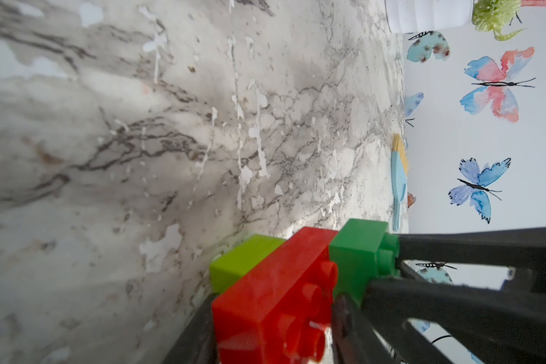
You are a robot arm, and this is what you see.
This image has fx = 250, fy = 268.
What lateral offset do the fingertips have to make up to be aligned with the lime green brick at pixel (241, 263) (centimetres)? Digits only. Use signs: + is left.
1.1
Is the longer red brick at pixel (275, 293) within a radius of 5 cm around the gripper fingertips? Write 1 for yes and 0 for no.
1
